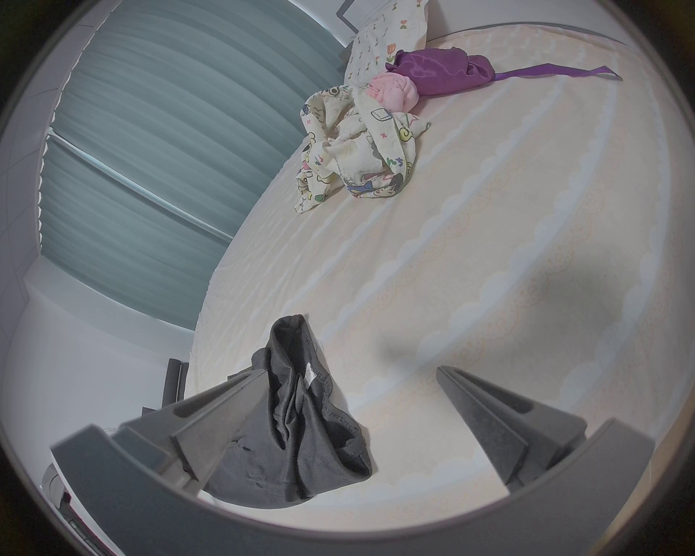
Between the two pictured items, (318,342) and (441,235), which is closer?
(441,235)

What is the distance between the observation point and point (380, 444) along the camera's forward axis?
10.9 cm

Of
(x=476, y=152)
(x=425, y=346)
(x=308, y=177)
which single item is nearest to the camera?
(x=425, y=346)

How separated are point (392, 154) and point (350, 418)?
262 millimetres

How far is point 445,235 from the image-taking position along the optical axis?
0.471 feet

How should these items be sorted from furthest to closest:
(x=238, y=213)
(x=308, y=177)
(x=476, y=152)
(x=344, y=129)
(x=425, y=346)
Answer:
(x=238, y=213), (x=308, y=177), (x=344, y=129), (x=476, y=152), (x=425, y=346)

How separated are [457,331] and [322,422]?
134 millimetres

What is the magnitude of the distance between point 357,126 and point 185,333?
287.3 centimetres

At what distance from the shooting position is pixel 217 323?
586 millimetres

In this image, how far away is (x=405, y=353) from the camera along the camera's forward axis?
130 millimetres

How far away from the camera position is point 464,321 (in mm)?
110

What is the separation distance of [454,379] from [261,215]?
854 mm

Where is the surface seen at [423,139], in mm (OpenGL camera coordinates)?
(105, 190, -210)

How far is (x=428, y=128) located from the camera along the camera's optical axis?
0.212 metres

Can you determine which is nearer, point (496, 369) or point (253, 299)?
point (496, 369)

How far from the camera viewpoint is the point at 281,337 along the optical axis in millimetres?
210

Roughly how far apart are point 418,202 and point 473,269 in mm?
93

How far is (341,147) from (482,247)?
197 mm

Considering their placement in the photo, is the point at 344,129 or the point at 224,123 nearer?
the point at 344,129

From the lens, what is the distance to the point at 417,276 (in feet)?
0.490

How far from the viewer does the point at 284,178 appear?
754 mm

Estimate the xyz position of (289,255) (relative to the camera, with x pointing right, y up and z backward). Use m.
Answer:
(-0.108, 0.042, -0.340)

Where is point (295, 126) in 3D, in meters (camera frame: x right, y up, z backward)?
(-0.380, 1.127, -1.137)
